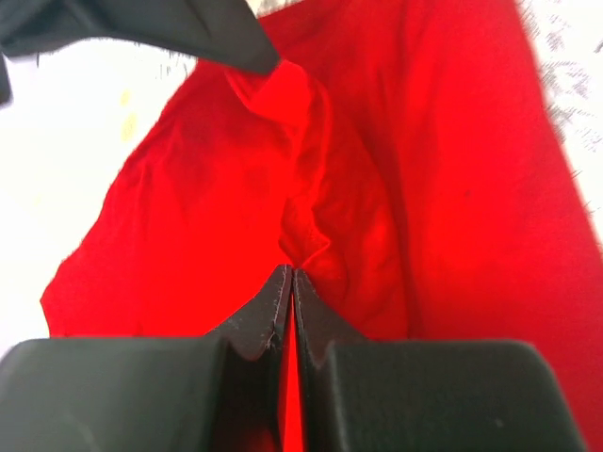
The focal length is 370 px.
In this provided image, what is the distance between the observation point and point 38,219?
0.45m

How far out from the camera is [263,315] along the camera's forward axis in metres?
0.09

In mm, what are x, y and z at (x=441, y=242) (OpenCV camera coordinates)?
(66, 6, 166)

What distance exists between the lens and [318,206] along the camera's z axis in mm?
168

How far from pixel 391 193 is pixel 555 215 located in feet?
0.22

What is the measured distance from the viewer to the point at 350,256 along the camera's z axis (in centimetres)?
16.3

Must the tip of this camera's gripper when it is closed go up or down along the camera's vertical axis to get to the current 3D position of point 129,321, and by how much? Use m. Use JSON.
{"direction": "down", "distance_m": 0.058}

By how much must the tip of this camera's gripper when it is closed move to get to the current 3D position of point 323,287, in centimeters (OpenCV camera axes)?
(1.3, 0.6, 0.2)

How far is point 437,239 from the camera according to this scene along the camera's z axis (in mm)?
167

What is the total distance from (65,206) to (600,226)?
1.535ft

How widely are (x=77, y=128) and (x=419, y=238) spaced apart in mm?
428

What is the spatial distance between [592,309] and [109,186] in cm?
36.4

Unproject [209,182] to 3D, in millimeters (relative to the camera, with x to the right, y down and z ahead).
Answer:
(-63, -35, 274)

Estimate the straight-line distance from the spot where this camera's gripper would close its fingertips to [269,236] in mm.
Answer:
85

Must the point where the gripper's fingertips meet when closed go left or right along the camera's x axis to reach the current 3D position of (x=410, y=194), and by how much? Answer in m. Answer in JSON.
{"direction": "right", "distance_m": 0.057}

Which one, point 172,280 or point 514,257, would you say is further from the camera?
point 172,280

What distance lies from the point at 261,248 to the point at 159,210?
11.6 centimetres

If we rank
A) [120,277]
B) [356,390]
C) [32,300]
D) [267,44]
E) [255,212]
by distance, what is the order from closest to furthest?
1. [356,390]
2. [267,44]
3. [255,212]
4. [120,277]
5. [32,300]

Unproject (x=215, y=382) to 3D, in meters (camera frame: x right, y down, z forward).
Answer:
(-0.007, 0.013, 0.031)

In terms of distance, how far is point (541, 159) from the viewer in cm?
15.5

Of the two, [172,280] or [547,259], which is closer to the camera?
[547,259]

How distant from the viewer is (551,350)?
0.465 feet

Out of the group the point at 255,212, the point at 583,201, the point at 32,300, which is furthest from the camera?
the point at 32,300

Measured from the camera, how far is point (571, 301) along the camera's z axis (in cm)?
14.1

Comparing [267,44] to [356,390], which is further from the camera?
[267,44]

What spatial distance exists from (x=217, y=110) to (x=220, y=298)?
0.14 meters

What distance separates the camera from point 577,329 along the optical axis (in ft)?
0.46
